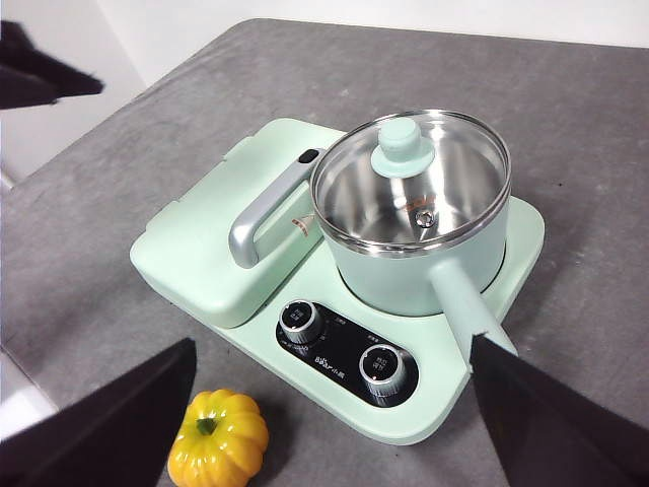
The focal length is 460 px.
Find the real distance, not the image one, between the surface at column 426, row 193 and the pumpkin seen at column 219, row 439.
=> 250 mm
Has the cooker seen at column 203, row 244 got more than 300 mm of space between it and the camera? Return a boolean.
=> True
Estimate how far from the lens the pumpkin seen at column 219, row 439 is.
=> 357 mm
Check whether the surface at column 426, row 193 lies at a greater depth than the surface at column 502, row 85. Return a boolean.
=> False
